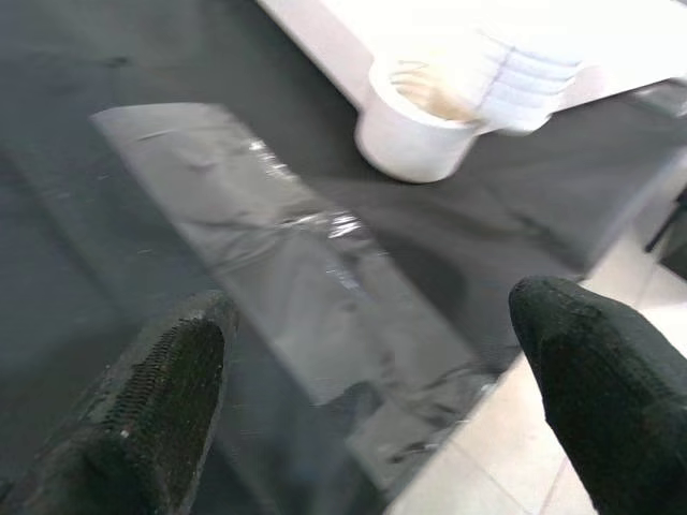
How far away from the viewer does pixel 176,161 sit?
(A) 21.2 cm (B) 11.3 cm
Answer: (A)
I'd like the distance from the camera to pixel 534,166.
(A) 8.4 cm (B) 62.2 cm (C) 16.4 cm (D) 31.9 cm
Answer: (D)
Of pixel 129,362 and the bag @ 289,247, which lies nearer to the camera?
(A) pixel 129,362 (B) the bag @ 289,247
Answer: (A)
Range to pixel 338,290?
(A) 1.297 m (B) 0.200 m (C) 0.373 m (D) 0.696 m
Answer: (B)
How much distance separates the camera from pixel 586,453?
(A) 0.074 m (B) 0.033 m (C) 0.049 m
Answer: (A)
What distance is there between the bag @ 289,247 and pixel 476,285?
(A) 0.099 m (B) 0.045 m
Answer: (A)
